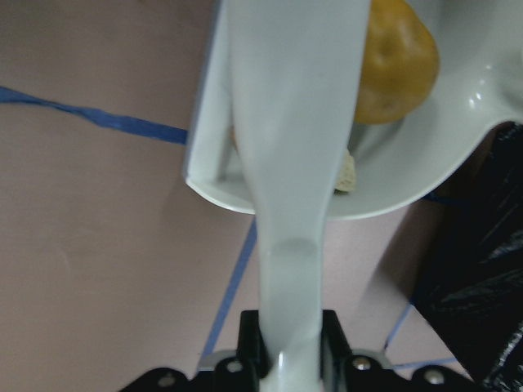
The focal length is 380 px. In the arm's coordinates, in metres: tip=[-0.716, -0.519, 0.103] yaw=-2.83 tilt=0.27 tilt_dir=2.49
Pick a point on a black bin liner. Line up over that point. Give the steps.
Black bin liner: pixel (469, 290)
Spot straight below the gripper: (292, 333)
Offset right in the picture ~ 0.177 m
Offset up in the picture ~ -0.074 m (as if seen from straight overhead; perspective puts the point's pixel above the landing spot)
Picture right, in the arm's axes = (cos(yaw), sin(yaw)) = (cos(-2.83), sin(-2.83)) = (-0.952, -0.307)
Picture up, in the arm's axes = (-sin(yaw), cos(yaw)) = (0.307, -0.952)
Move = offset right * picture right + offset up * picture up = 0.177 * (-0.952, -0.307) + (-0.074) * (0.307, -0.952) = (-0.191, 0.016) m
Goal = tip + move = (-0.716, -0.519) + (-0.191, 0.016) = (-0.907, -0.503) m
Distance to move = sqrt((-0.191)**2 + 0.016**2) = 0.192 m
Already lined up (within 0.02 m)? 0.192 >= 0.02, so no
